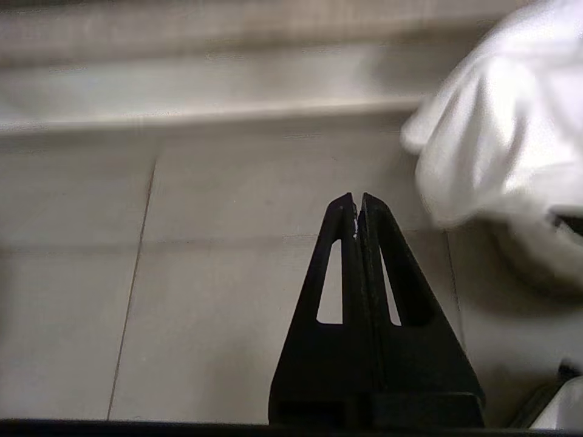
what is distance of the point at (294, 79) to the camera
(Unit: cm) Round it. Just the number.
Answer: 74
Determine whether the point at (257, 59) is positioned at a distance of less than 200 cm from the camera.
Answer: yes
How far do you reckon the point at (145, 326) is from the point at (257, 59) in cm? Round it. Just the number.
Answer: 52
